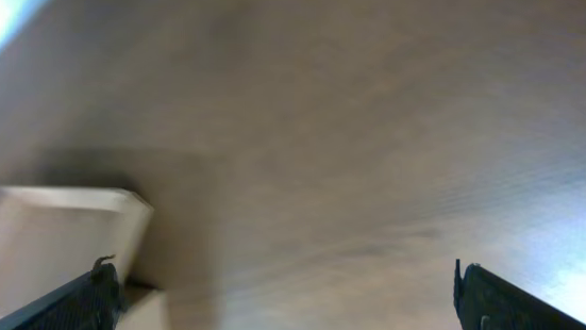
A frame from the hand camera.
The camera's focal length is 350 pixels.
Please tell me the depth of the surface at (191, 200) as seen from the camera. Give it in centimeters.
38.2

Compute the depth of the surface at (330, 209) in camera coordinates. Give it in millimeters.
332

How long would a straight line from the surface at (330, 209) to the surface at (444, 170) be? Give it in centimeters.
10.7

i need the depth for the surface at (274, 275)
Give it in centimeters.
36.3

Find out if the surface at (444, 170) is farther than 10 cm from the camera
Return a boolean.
true

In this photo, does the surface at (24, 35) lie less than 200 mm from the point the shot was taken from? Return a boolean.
false

